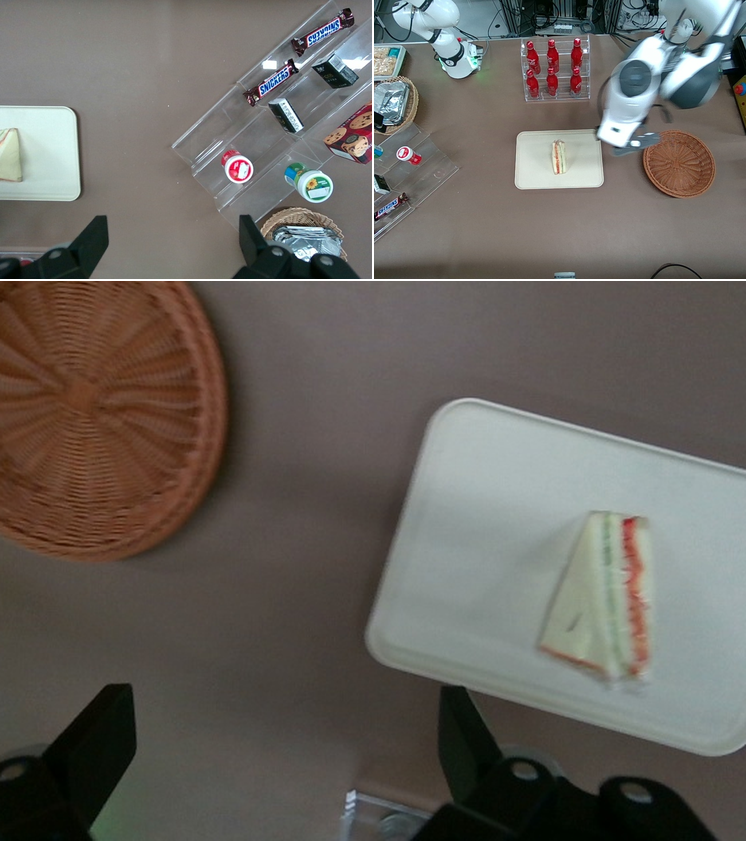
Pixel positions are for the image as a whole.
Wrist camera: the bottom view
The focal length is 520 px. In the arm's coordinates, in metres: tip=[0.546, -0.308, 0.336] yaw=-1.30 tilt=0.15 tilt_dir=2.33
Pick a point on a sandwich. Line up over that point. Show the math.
Sandwich: pixel (604, 598)
Where the gripper would land: (360, 499)
Gap right in the image: about 0.224 m
Gap up in the image: about -0.090 m
Image right, in the arm's axes = (cos(yaw), sin(yaw)) = (cos(-1.30), sin(-1.30)) = (0.267, -0.964)
Image up, in the arm's axes = (-sin(yaw), cos(yaw)) = (0.964, 0.267)
Move = gap right * image right + gap up * image up = 0.224 * (0.267, -0.964) + (-0.090) * (0.964, 0.267) = (-0.027, -0.240) m
Goal = tip + move = (0.546, -0.308) + (-0.027, -0.240) = (0.519, -0.548) m
Distance to move = sqrt((-0.027)^2 + (-0.240)^2) = 0.242 m
Already lined up (within 0.02 m)? 0.242 >= 0.02, so no
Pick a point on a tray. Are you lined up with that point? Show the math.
Tray: pixel (488, 520)
Where the gripper would land: (360, 499)
Gap right in the image: about 0.116 m
Gap up in the image: about -0.018 m
Image right, in the arm's axes = (cos(yaw), sin(yaw)) = (cos(-1.30), sin(-1.30)) = (0.267, -0.964)
Image up, in the arm's axes = (-sin(yaw), cos(yaw)) = (0.964, 0.267)
Move = gap right * image right + gap up * image up = 0.116 * (0.267, -0.964) + (-0.018) * (0.964, 0.267) = (0.014, -0.117) m
Goal = tip + move = (0.546, -0.308) + (0.014, -0.117) = (0.560, -0.425) m
Distance to move = sqrt(0.014^2 + (-0.117)^2) = 0.118 m
Lined up (within 0.02 m)? 0.118 >= 0.02, so no
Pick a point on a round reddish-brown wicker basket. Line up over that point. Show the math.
Round reddish-brown wicker basket: pixel (66, 379)
Where the gripper would land: (360, 499)
Gap right in the image: about -0.272 m
Gap up in the image: about 0.112 m
Image right, in the arm's axes = (cos(yaw), sin(yaw)) = (cos(-1.30), sin(-1.30)) = (0.267, -0.964)
Image up, in the arm's axes = (-sin(yaw), cos(yaw)) = (0.964, 0.267)
Move = gap right * image right + gap up * image up = -0.272 * (0.267, -0.964) + 0.112 * (0.964, 0.267) = (0.035, 0.292) m
Goal = tip + move = (0.546, -0.308) + (0.035, 0.292) = (0.581, -0.016) m
Distance to move = sqrt(0.035^2 + 0.292^2) = 0.294 m
Already lined up (within 0.02 m)? 0.294 >= 0.02, so no
